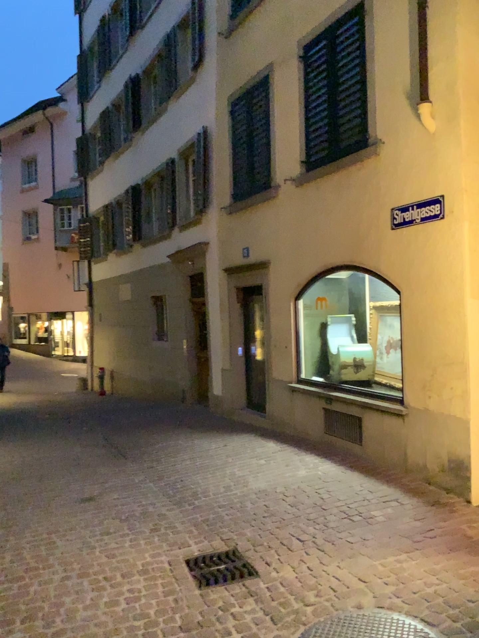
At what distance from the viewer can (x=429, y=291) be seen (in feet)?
15.4

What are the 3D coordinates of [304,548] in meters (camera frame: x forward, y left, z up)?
(3.56, -0.44, -1.60)

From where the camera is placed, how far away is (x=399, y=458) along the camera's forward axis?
4.93 metres

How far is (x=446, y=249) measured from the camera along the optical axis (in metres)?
4.59

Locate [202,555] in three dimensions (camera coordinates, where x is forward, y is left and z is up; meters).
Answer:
(3.57, 0.25, -1.65)

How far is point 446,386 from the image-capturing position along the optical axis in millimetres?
4594

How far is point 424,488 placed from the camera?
15.2ft

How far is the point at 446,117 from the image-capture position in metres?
4.51

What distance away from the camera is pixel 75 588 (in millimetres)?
3162

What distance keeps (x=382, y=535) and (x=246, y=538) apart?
95 centimetres

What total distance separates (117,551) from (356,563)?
163 centimetres

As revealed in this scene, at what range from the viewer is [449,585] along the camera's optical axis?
2.96 meters

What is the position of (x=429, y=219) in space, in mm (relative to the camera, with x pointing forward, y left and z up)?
(4648, -1677, 816)

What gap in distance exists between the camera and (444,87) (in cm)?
451
